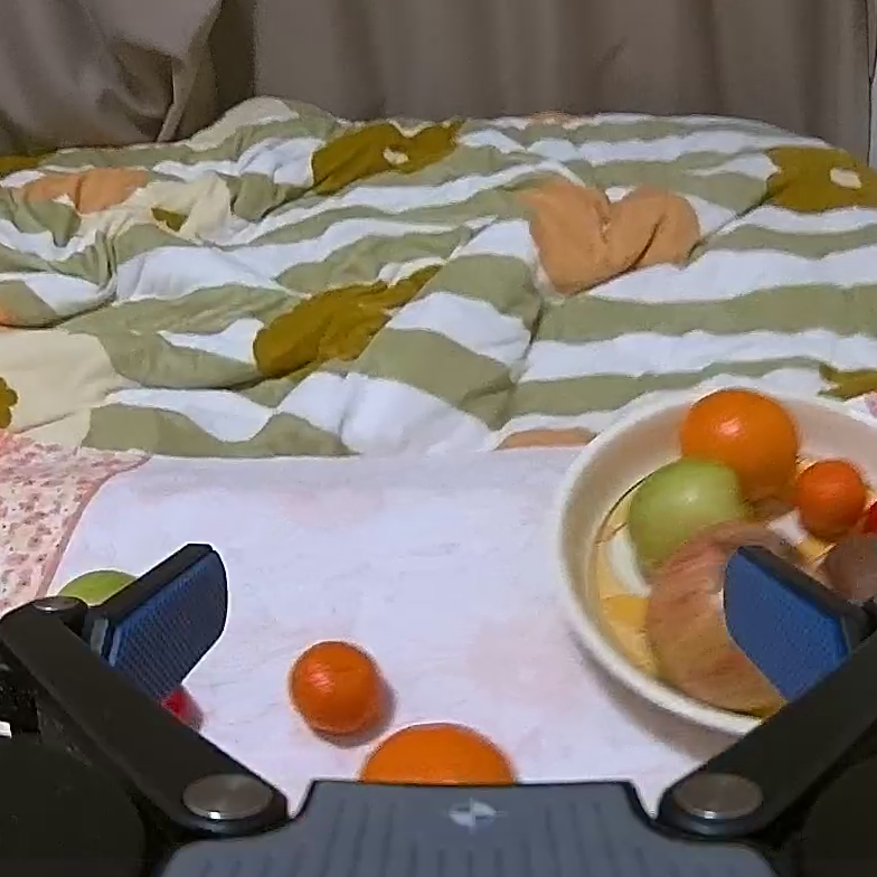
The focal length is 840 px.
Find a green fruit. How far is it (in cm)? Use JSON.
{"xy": [690, 494], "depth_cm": 33.4}
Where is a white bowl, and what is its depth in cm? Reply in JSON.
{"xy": [634, 443], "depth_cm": 40.1}
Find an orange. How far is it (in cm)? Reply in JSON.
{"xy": [423, 752], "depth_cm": 26.1}
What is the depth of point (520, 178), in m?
1.095
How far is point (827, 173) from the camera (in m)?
1.079
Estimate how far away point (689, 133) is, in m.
1.255
